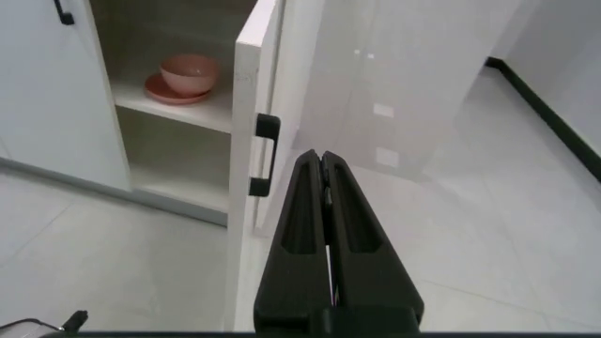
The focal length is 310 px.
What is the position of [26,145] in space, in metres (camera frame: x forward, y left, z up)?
(0.914, 0.819, 0.075)

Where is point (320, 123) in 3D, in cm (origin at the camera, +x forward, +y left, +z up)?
(136.3, -9.6, 20.8)

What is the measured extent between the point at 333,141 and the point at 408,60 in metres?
0.466

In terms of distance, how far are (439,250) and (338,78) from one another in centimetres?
73.6

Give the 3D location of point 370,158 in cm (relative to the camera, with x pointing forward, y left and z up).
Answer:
(143.0, -33.3, 5.7)

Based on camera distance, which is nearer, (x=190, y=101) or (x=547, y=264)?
(x=190, y=101)

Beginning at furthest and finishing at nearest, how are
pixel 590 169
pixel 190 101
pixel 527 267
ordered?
pixel 590 169 → pixel 527 267 → pixel 190 101

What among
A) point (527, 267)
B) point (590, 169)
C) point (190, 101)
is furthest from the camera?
point (590, 169)

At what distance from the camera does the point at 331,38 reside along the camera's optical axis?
1118mm

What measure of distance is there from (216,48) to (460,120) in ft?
4.417

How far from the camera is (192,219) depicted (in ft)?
3.181

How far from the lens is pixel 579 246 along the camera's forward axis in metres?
1.146

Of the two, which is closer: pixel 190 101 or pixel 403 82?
pixel 190 101

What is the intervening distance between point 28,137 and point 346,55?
3.478 ft

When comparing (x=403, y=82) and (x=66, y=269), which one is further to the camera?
(x=403, y=82)

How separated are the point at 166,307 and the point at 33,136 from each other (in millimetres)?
634

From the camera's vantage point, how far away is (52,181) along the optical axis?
1000mm

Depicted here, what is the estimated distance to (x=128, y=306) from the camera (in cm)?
76.4

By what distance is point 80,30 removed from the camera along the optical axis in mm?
643

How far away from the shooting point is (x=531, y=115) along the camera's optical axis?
1.838 metres

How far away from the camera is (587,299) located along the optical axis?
3.243 feet

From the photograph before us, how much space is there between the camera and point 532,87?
2030mm

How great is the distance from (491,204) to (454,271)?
41.9 centimetres
